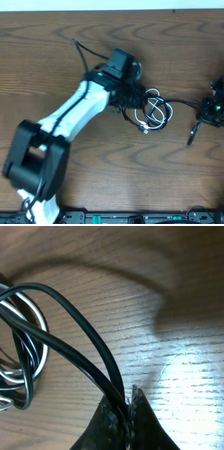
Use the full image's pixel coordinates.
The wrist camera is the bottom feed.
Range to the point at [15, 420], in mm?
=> 221 millimeters
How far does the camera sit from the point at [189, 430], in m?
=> 0.140 meters
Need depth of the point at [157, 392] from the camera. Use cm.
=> 14.0 centimeters
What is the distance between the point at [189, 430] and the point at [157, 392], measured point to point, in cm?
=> 3.6 centimeters
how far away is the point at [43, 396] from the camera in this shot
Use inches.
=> 7.4 inches
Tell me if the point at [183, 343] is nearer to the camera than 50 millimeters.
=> no
